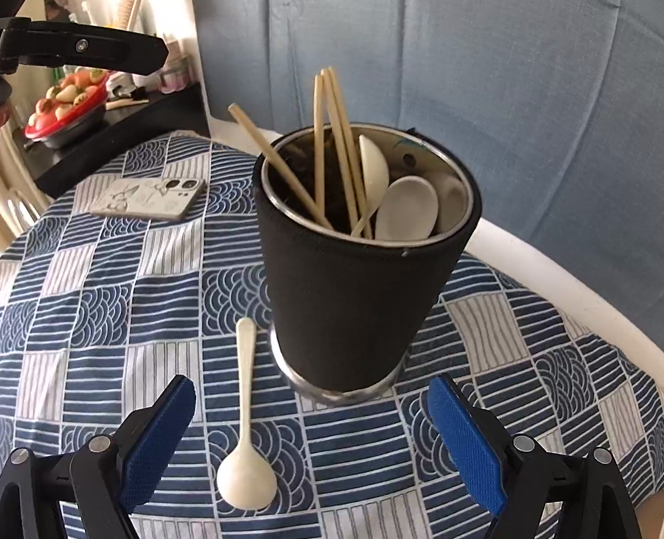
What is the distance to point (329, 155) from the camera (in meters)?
0.17

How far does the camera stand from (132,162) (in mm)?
422

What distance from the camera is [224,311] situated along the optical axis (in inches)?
10.65

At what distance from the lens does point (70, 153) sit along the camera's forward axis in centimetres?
35.3

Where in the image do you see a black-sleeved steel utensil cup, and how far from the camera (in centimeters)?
(362, 267), 11.6 centimeters

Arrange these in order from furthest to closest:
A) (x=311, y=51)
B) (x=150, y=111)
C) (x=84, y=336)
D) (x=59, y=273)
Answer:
(x=150, y=111) > (x=311, y=51) > (x=59, y=273) > (x=84, y=336)

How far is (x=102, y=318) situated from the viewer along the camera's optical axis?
25.4 centimetres

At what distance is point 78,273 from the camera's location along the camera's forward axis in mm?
285

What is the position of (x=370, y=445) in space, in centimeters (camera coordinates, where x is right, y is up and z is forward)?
(3.0, -12.7, 20.7)

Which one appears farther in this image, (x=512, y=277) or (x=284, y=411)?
(x=512, y=277)

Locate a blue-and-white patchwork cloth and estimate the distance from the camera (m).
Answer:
[102,310], 0.259 m

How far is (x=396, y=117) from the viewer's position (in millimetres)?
346

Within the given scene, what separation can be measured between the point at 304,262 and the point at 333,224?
0.243 ft

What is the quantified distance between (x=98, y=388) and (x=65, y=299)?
0.13 meters

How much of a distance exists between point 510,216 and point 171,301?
0.38 metres

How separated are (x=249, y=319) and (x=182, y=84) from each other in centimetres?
48.0

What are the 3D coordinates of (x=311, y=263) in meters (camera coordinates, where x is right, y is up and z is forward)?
(-0.008, 0.002, 0.123)

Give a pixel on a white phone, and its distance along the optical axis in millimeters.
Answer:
(150, 199), 354 millimeters

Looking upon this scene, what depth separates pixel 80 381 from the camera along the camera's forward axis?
0.688 ft

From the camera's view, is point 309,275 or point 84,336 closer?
point 309,275
